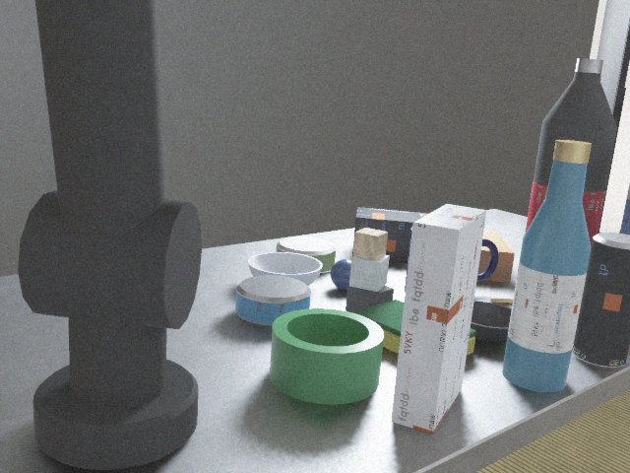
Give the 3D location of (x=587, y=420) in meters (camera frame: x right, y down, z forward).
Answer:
(0.972, 0.655, 2.330)

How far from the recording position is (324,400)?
22.11 inches

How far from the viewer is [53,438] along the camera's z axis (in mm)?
451

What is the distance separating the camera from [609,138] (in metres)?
0.79

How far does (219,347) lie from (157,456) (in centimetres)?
20.1

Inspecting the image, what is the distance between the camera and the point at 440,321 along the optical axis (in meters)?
0.50

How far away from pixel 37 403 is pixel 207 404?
136 millimetres

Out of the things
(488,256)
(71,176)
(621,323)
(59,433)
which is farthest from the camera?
(488,256)

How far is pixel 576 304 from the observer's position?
596mm

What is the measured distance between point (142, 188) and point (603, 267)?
1.521 feet

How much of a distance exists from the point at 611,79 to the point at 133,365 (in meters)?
0.81

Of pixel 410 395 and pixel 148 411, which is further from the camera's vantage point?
pixel 410 395

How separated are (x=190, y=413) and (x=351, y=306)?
1.049 ft

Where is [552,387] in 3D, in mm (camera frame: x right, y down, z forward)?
(223, 142, 613)

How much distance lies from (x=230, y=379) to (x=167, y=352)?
83mm

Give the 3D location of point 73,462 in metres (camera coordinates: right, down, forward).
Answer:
(-0.166, 0.155, 0.449)

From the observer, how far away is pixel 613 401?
2482mm

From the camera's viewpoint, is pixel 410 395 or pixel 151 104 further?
pixel 410 395

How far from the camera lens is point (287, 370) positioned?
568 millimetres

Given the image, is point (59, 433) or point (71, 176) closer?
point (71, 176)

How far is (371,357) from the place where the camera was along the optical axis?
57.0 cm

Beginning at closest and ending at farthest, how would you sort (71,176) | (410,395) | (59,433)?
(71,176) < (59,433) < (410,395)

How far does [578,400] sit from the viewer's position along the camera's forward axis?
0.62 metres
